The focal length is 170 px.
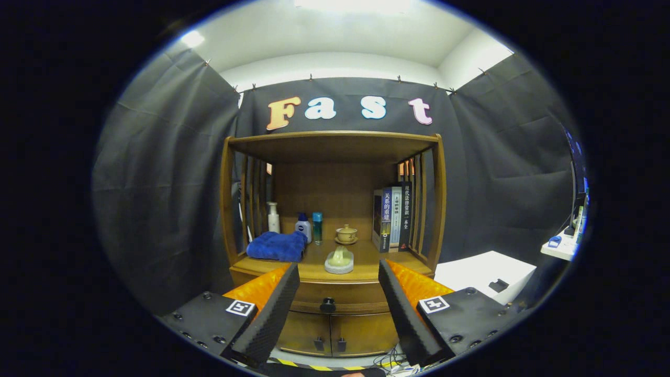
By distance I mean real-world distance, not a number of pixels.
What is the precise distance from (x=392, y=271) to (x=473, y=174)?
4.714 ft

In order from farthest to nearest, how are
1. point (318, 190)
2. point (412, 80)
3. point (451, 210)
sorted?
point (412, 80) → point (451, 210) → point (318, 190)

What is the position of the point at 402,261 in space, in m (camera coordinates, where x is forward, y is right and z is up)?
(0.463, 0.193, -0.232)

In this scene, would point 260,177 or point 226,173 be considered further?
point 260,177

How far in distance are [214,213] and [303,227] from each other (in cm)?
78.0

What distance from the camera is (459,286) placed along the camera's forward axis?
434mm

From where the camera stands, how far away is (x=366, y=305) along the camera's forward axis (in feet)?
1.14

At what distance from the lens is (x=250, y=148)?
17.87 inches

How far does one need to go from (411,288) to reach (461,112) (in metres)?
1.78

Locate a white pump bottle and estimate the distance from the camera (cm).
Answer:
[272, 217], 64.2 cm

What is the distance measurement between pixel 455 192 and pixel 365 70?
1.47m

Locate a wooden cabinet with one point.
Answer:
[335, 230]

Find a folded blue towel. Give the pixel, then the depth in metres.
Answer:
(277, 246), 0.456 metres

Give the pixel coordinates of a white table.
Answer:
(484,272)

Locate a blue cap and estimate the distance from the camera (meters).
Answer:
(302, 217), 0.662 meters

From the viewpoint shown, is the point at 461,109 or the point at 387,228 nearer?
the point at 387,228

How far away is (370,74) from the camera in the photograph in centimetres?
117.9

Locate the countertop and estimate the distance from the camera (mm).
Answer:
[366,256], 521 mm

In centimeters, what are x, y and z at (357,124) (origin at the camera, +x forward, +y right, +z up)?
(113.3, 13.0, 58.8)

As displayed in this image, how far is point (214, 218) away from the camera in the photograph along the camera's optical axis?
3.081 ft

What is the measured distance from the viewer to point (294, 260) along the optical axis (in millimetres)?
451

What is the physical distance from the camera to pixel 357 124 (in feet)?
3.72

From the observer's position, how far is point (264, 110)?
1.14 m
